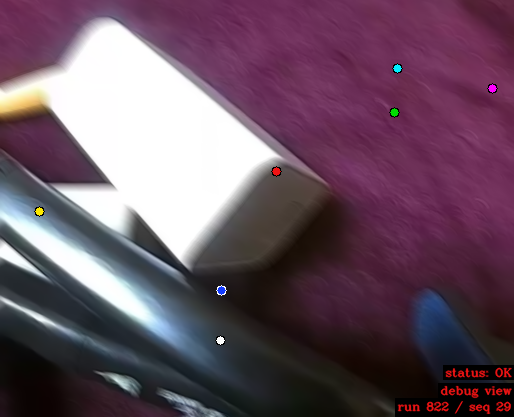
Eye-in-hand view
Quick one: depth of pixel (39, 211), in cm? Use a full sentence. Pixel (39, 211) lies at roughly 7.8 centimeters from the camera.
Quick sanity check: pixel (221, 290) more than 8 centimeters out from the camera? yes
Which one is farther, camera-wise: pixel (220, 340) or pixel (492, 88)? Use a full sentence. Checking pixel (220, 340) against pixel (492, 88), the farther from the camera turns out to be pixel (492, 88).
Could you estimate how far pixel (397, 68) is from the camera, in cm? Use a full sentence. The distance between the lens and pixel (397, 68) is 15.8 centimeters.
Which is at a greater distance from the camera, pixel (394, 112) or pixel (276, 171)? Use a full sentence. Between pixel (394, 112) and pixel (276, 171), the object deeper in the scene is pixel (394, 112).
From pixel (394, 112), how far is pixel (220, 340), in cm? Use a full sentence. As the crow flies, pixel (394, 112) to pixel (220, 340) is 10.3 centimeters.
